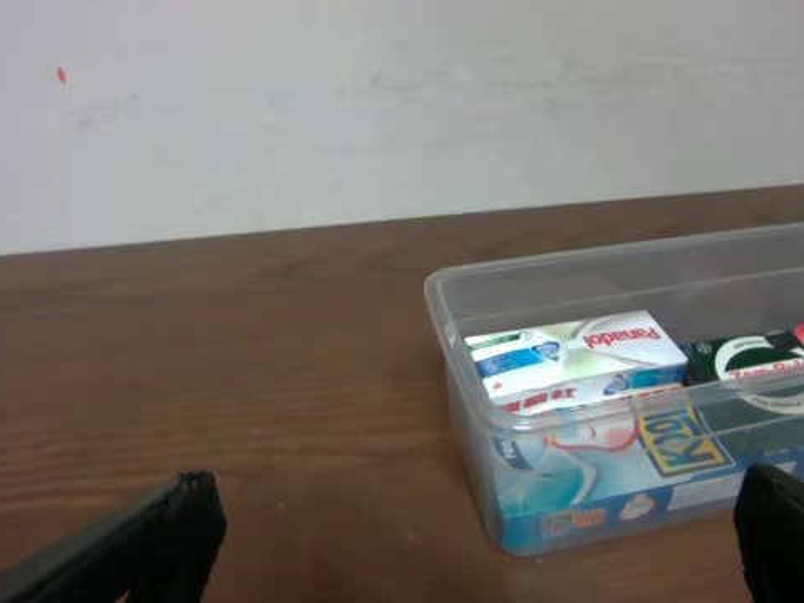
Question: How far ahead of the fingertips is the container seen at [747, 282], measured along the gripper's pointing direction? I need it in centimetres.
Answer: About 26.3 centimetres along the axis.

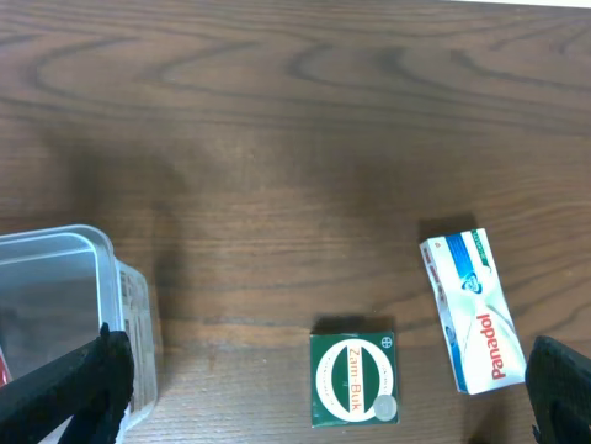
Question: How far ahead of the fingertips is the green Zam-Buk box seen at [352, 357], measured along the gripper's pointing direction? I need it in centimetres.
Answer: About 15.1 centimetres along the axis.

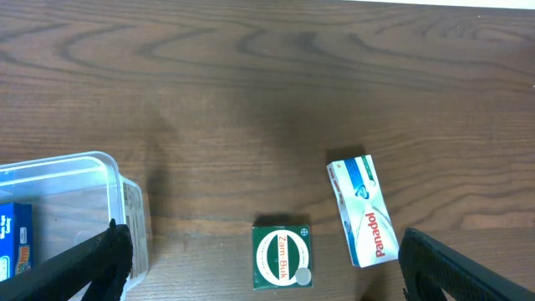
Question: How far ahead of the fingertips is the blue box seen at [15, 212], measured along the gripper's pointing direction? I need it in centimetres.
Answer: About 14.6 centimetres along the axis.

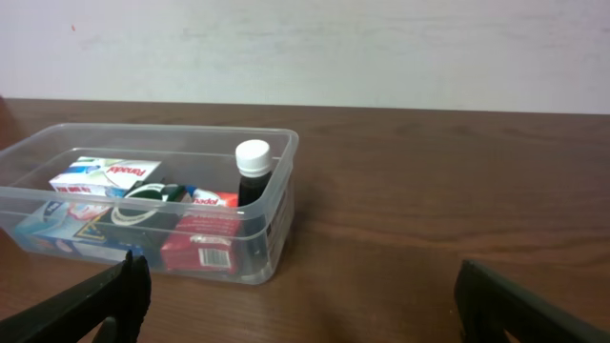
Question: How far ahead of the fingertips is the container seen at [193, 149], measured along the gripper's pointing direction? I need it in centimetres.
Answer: About 25.7 centimetres along the axis.

